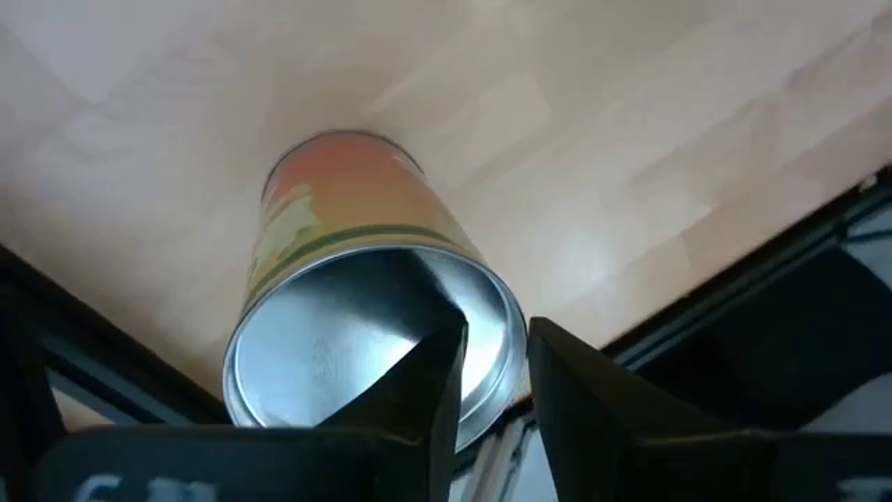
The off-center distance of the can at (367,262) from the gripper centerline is 0.03 m to the left.
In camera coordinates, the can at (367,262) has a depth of 0.10 m.
